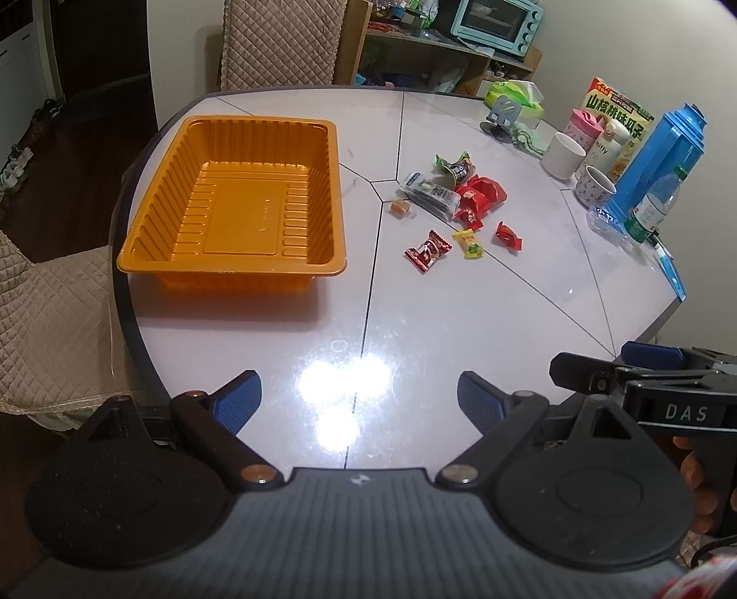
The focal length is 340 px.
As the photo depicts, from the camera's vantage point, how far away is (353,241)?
16.43 inches

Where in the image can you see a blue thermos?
(663, 161)

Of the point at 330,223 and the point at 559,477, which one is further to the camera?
the point at 330,223

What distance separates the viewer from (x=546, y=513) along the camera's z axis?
0.04 m

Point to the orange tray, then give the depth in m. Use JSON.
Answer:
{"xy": [137, 257], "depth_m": 0.281}

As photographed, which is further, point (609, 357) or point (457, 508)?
point (609, 357)

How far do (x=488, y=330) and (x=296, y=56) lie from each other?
3.910 ft

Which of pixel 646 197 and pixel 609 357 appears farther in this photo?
pixel 646 197

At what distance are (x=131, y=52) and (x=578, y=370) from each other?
3.08 m

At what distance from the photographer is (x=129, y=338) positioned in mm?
289

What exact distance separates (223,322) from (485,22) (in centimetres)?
155.2

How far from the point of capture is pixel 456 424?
0.31m

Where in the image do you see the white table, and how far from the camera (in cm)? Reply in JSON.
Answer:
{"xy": [460, 322], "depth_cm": 38.2}

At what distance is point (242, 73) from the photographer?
101.5 cm

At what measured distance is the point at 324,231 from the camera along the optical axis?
34.7cm

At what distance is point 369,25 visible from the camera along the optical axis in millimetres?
937

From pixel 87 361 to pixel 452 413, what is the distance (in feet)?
2.30

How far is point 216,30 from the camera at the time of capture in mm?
1009

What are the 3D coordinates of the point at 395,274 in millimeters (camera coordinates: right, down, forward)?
(42, -20, 402)

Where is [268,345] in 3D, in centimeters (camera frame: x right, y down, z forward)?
(-8.8, 5.3, 32.2)
